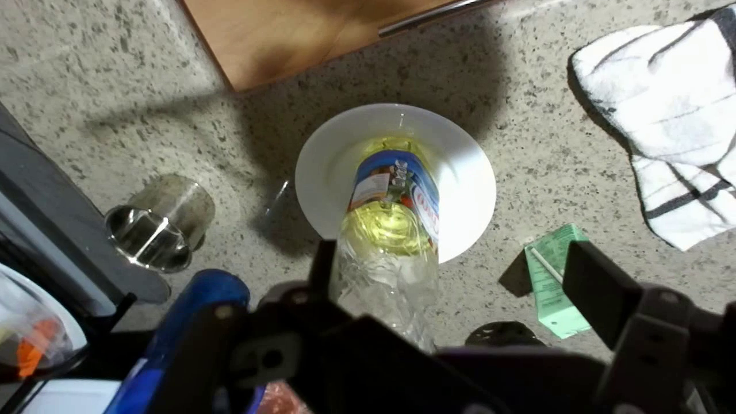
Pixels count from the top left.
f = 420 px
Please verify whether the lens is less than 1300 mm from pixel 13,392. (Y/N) Y
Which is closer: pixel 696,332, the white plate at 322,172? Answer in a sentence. Pixel 696,332 is closer.
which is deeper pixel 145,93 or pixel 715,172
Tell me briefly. Probably pixel 145,93.
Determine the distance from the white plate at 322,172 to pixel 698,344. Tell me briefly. Around 397 mm.
